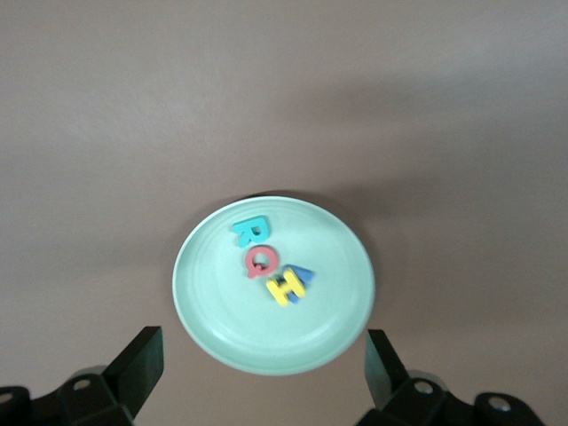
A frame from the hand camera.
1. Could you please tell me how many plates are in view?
There is one plate in view.
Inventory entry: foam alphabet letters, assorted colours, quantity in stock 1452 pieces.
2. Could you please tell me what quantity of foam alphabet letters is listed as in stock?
The listed quantity in stock is 1452 pieces.
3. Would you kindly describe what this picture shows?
A round, pale mint green plate holding a few colourful letter shapes sits on a plain greyish-brown surface, with two black gripper fingers at the lower edge.
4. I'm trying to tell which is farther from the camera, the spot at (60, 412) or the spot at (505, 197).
The spot at (505, 197)
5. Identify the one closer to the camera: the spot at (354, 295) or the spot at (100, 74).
The spot at (100, 74)
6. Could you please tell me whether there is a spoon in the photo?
No, there isn't.
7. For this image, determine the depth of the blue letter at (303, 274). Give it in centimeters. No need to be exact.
35 centimetres
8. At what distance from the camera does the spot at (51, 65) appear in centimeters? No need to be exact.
30 centimetres
